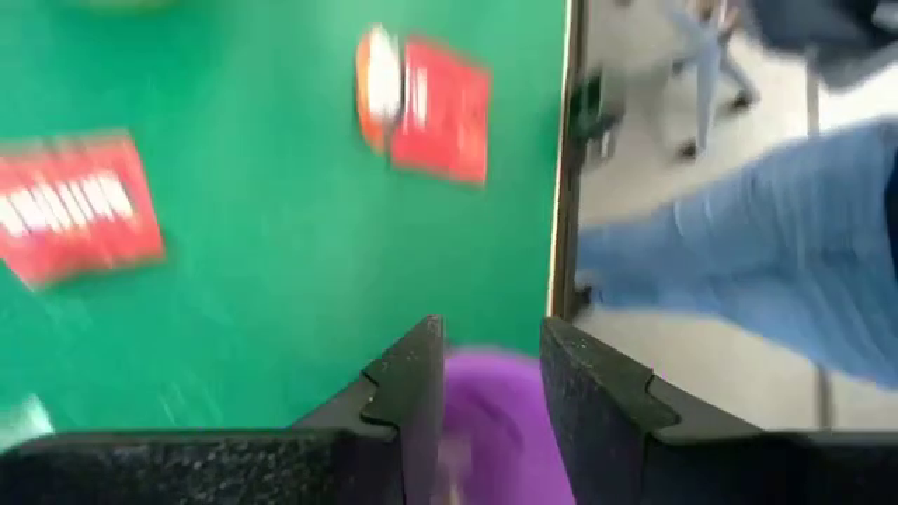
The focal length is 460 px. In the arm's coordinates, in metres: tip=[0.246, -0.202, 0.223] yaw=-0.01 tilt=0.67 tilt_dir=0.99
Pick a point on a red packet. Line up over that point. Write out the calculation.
Red packet: at (79, 226)
Spot straight below the gripper: (342, 345)
Offset right in the image ~ -0.155 m
Offset up in the image ~ 0.066 m
Image right, in the arm's axes = (cos(yaw), sin(yaw)) = (cos(-0.01), sin(-0.01)) = (1.000, -0.010)
Image up, in the arm's axes = (-sin(yaw), cos(yaw)) = (0.010, 1.000)
Move = offset right * image right + offset up * image up = -0.155 * (1.000, -0.010) + 0.066 * (0.010, 1.000) = (-0.154, 0.068) m
Target = tip + move = (0.246, -0.202) + (-0.154, 0.068) = (0.092, -0.134) m
Length of the move = sqrt((-0.154)**2 + 0.068**2) = 0.168 m
Lined up to begin with (within 0.02 m)? 0.168 >= 0.02, so no
